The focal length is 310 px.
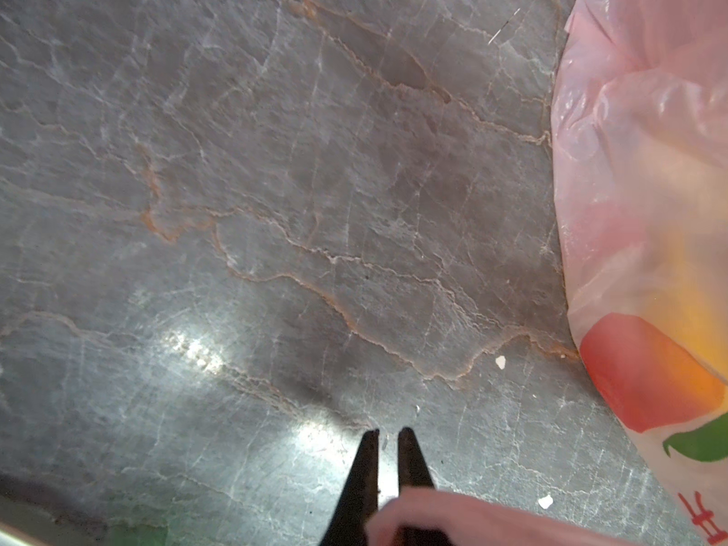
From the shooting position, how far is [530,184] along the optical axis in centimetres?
15.0

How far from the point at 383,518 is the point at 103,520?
12.5 centimetres

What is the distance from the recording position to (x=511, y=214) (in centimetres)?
14.9

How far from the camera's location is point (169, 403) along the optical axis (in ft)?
0.415

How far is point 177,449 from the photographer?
0.419ft

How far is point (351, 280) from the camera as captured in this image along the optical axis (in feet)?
0.448

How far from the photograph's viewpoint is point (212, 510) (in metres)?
0.131

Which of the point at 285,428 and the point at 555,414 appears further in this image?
the point at 555,414

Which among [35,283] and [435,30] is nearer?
[35,283]

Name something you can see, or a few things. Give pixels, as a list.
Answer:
- plastic bag [687,189]

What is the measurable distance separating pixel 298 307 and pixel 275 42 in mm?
101

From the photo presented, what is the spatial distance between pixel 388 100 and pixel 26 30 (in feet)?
0.419

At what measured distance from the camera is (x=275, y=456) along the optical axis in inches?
5.28

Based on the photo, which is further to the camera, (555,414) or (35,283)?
(555,414)

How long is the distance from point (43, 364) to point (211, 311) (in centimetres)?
5.7

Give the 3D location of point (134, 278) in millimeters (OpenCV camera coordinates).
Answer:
(-85, 2, 123)

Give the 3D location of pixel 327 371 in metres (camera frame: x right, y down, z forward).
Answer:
(-0.015, 0.040, 0.136)

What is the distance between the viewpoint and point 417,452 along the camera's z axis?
0.082 metres
